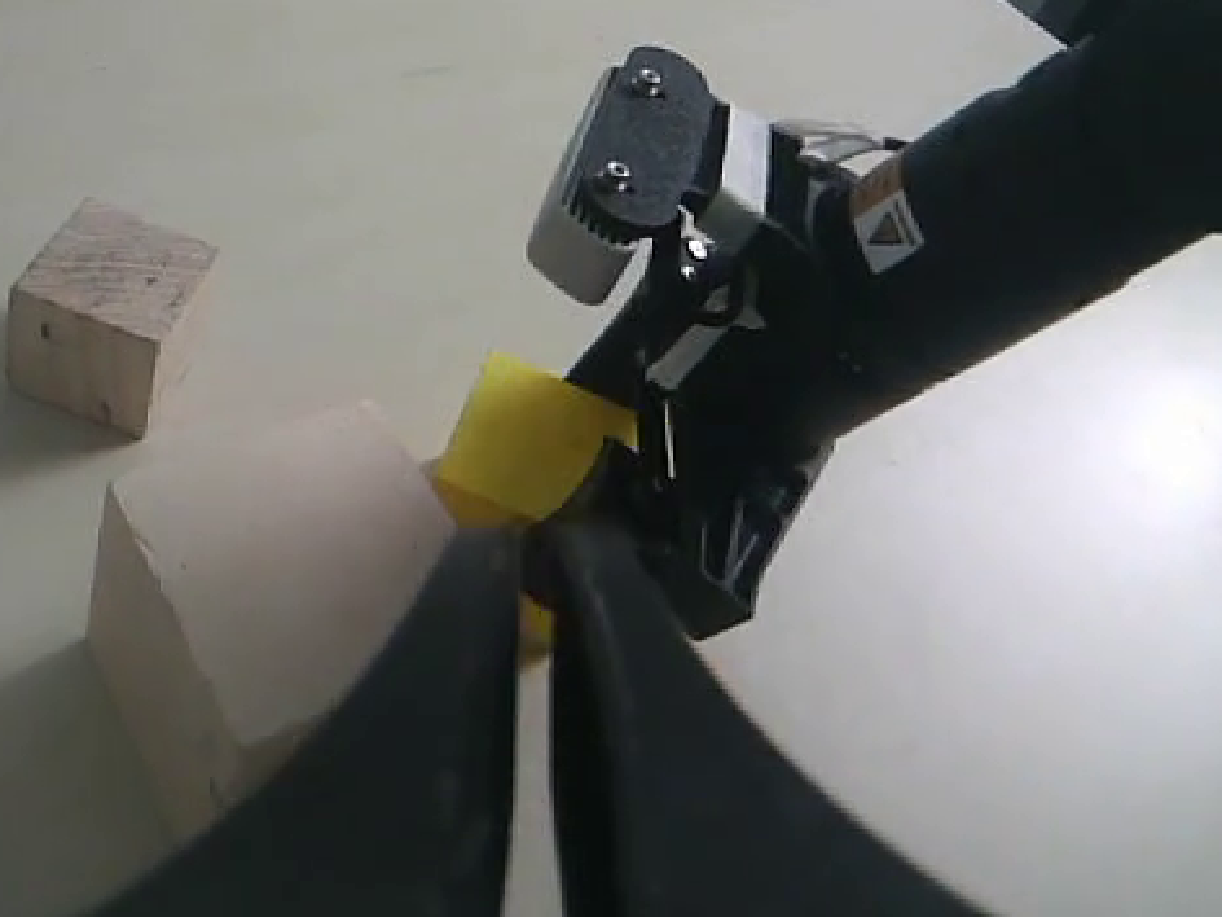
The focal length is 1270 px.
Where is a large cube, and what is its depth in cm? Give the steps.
Position in the image: (244, 573)
Edges: (116, 709), (382, 425)
Size in the image = √((382 - 116)² + (709 - 425)²) = 389 px
True size ≈ 10.6 cm
Depth = focal length · true size / size in the image = 1270 · 10.6 / 389 = 34.6 cm
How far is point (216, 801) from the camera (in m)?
0.308
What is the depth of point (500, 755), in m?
0.087
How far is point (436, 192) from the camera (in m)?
0.575
